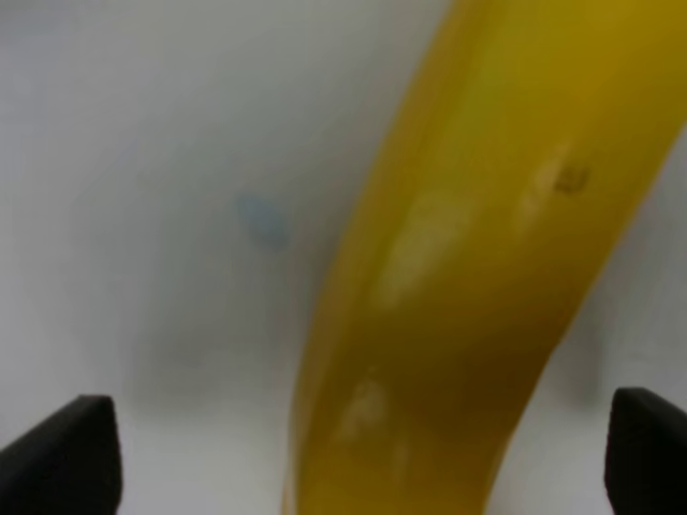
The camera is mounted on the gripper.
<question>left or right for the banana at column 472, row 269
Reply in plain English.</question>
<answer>To grasp the banana at column 472, row 269, the jaws have to slide right.</answer>
